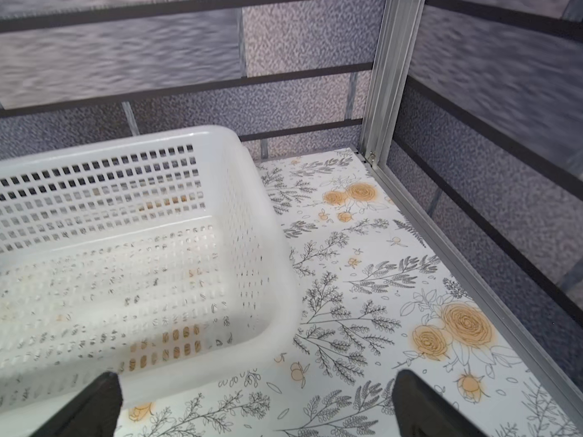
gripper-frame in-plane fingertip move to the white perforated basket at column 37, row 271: 0.254m to the left and 0.101m down
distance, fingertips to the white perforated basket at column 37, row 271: 0.342m
